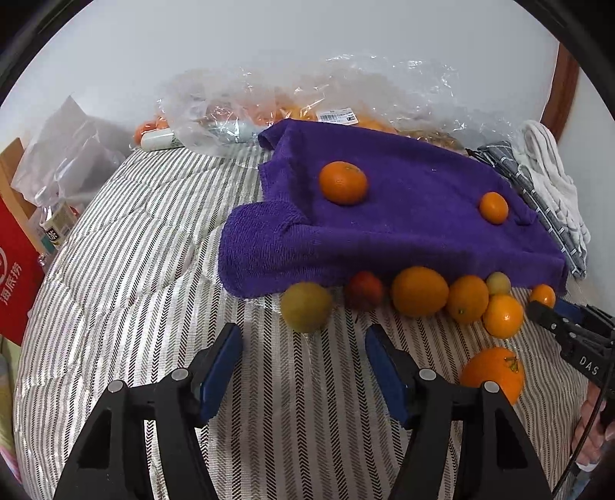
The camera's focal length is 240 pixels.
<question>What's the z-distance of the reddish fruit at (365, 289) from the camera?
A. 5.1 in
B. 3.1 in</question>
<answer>A</answer>
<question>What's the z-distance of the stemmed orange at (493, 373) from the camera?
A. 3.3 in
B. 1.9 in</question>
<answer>A</answer>
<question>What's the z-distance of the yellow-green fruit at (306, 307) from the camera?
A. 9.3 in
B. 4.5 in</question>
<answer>B</answer>
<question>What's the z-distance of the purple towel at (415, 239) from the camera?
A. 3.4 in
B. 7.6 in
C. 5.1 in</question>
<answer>C</answer>
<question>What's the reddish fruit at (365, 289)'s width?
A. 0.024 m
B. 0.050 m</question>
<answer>A</answer>
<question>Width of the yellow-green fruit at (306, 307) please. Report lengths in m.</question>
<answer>0.027 m</answer>
